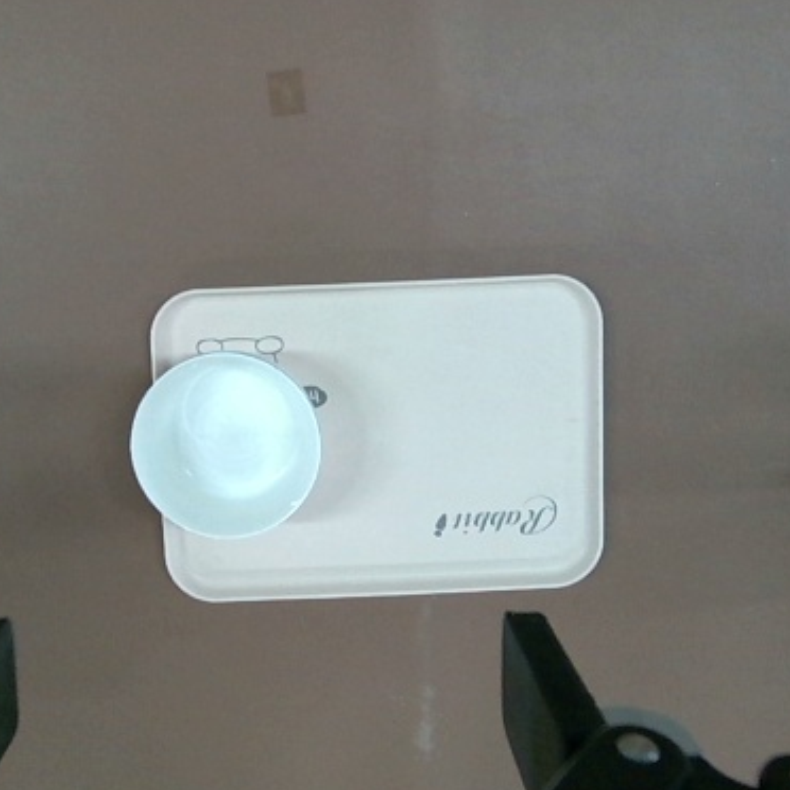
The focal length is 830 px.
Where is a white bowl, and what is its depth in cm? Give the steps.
Pixel: (226, 442)
Edges: (130, 444), (319, 444)
Size in pixels = 319 − 130 = 189 px
Real size ≈ 12.0 cm
Distance = focal length × real size / size in pixels = 830 × 12.0 / 189 = 52.7 cm
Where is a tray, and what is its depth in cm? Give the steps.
Pixel: (451, 389)
Edges: (374, 282), (386, 592)
Size in pixels = √((386 − 374)² + (592 − 282)²) = 310 px
Real size ≈ 21.9 cm
Distance = focal length × real size / size in pixels = 830 × 21.9 / 310 = 58.6 cm
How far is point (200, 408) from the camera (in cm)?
55.2
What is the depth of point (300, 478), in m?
0.53
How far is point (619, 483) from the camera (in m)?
0.57
